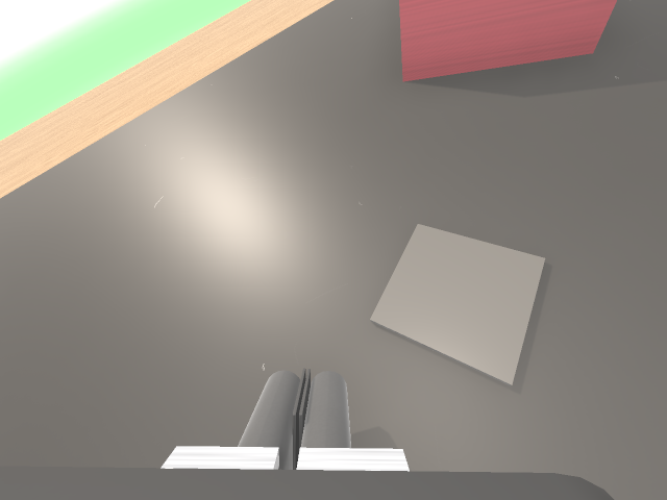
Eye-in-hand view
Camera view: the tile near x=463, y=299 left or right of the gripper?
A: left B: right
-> B
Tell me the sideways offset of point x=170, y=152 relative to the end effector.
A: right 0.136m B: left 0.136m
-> B
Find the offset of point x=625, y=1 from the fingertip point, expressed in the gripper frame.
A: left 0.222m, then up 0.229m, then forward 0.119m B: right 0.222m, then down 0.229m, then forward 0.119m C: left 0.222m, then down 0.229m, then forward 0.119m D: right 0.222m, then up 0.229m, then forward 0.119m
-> D
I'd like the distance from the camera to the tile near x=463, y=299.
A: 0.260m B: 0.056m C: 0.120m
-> C
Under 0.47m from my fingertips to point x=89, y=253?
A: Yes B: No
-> A
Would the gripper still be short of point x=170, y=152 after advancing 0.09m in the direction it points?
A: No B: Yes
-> B
